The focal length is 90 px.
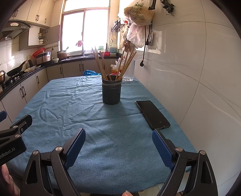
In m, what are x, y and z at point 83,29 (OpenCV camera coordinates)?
(-0.777, -1.644, 1.436)

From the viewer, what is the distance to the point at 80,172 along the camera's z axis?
0.145m

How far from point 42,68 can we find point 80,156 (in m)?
1.694

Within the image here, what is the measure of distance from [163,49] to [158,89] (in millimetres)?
285

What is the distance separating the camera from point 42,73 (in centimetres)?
110.9

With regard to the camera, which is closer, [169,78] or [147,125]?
[147,125]

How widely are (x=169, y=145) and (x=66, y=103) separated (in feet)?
1.294

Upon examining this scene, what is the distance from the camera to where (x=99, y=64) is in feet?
1.051

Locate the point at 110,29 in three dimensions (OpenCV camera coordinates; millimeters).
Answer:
(-168, -1611, 1509)

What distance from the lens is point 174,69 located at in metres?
0.428

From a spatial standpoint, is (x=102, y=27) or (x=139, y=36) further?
(x=102, y=27)

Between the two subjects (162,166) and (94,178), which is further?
(162,166)

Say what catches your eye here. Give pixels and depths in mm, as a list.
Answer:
- chopstick holder (111, 92): 337 mm

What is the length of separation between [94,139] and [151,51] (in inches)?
28.10

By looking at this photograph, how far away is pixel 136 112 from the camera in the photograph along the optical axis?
33.2 centimetres

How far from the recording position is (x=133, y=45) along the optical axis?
0.899 m

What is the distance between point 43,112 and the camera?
289 mm

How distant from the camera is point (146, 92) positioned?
1.571 ft
